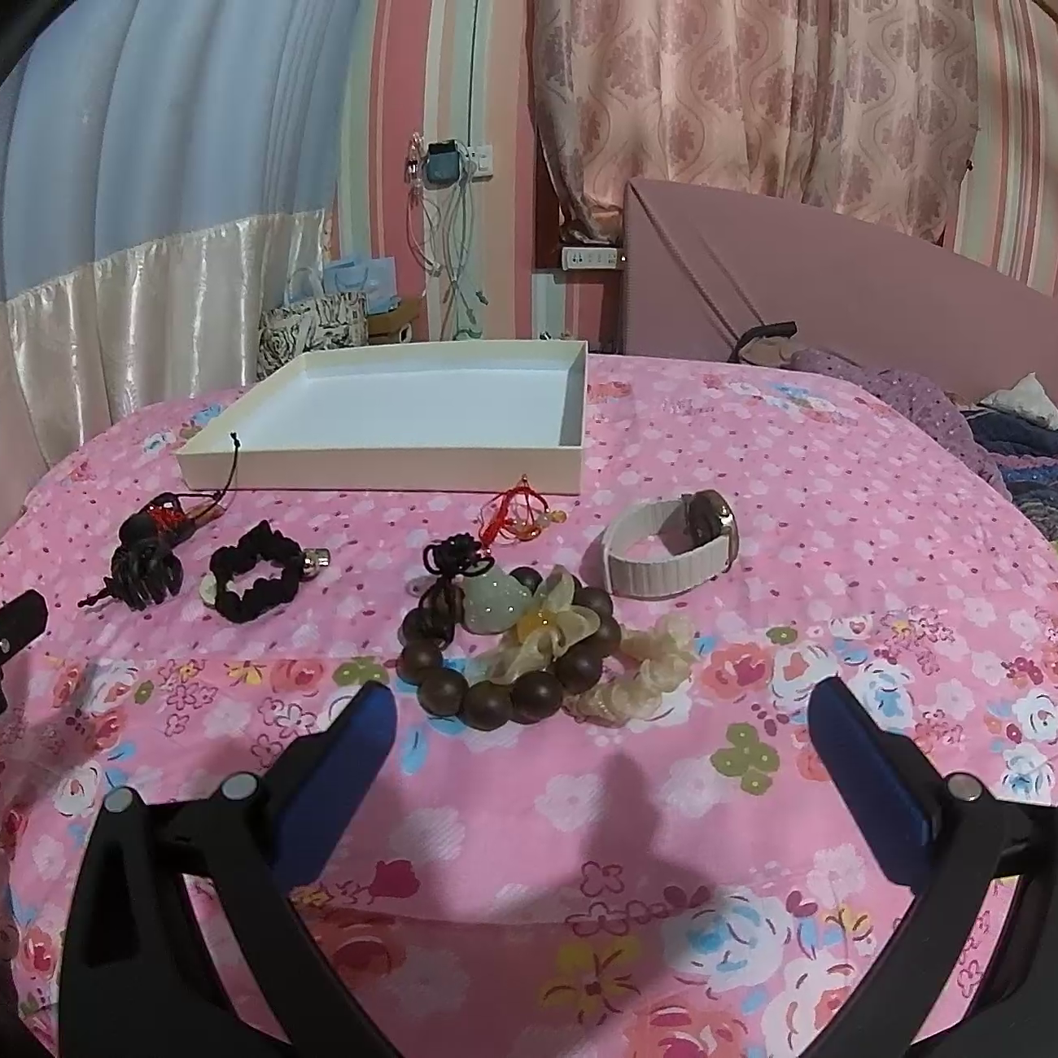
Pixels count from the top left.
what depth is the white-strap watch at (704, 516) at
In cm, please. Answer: Roughly 26.5 cm.
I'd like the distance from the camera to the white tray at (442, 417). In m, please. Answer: Roughly 0.408 m.
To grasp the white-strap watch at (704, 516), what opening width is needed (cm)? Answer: Roughly 7.0 cm.
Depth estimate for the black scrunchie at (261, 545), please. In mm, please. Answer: Roughly 246 mm.
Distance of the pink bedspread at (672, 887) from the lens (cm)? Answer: Roughly 13.4 cm.
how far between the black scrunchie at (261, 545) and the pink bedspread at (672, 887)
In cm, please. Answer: Roughly 27.1 cm.
